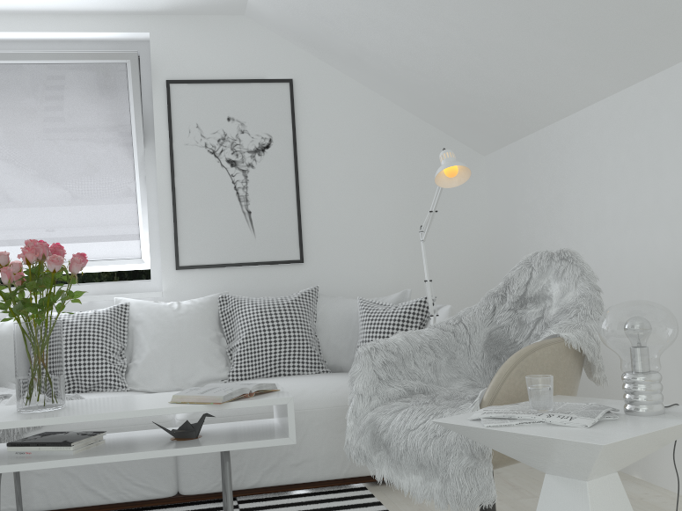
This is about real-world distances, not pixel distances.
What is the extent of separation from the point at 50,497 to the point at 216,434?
34.2 inches

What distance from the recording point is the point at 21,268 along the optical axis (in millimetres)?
2836

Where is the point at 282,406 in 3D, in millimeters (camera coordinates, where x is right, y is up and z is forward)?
(-207, -538, 2775)

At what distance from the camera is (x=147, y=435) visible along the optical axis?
112 inches

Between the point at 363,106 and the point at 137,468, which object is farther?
the point at 363,106

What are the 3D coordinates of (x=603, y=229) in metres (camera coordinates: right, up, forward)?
(1.16, 0.12, 3.47)

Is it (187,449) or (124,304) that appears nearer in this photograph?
(187,449)

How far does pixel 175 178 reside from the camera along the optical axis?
4358mm

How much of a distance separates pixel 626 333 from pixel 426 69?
8.00 ft

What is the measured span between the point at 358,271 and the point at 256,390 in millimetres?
1890

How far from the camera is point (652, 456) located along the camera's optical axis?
3.19 metres

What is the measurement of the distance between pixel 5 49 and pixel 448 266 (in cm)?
282

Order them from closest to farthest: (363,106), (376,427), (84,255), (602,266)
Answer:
(376,427)
(84,255)
(602,266)
(363,106)

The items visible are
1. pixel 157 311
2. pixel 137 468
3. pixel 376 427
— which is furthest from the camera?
pixel 157 311

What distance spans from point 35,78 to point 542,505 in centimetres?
351

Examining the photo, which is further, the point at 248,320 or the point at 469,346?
the point at 248,320

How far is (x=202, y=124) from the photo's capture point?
440 cm

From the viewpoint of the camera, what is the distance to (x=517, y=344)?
2.82 meters

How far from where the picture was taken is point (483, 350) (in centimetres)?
288

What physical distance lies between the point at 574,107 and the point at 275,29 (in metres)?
1.79

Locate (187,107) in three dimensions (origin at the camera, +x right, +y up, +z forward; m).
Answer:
(-0.87, 0.84, 4.39)

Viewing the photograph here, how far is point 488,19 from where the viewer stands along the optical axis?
3.25 meters

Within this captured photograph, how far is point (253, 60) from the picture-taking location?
14.7ft
